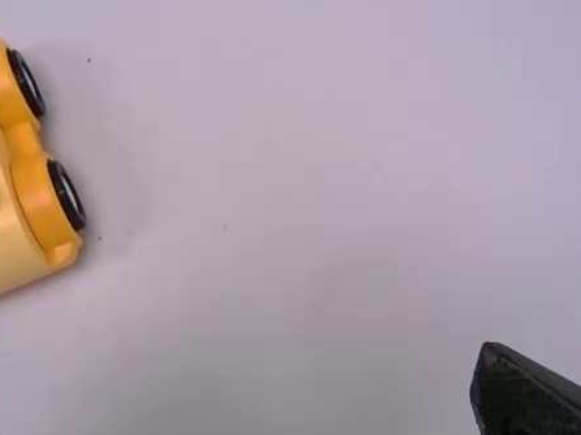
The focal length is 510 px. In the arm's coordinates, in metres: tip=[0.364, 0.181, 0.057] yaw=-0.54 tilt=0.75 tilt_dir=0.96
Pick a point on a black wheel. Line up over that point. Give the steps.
Black wheel: at (26, 82)
Spot straight below the gripper: (211, 360)
Error right in the image ≈ -0.067 m
Error up in the image ≈ 0.096 m
Image right, in the arm's axes = (cos(yaw), sin(yaw)) = (cos(-0.54), sin(-0.54)) = (0.858, -0.514)
Image up, in the arm's axes = (-sin(yaw), cos(yaw)) = (0.514, 0.858)
Move = error right * image right + error up * image up = -0.067 * (0.858, -0.514) + 0.096 * (0.514, 0.858) = (-0.008, 0.117) m
New position = tip + move = (0.364, 0.181) + (-0.008, 0.117) = (0.356, 0.298) m
Length of the move = sqrt((-0.008)^2 + 0.117^2) = 0.117 m
Already lined up (within 0.02 m)? 0.117 >= 0.02, so no
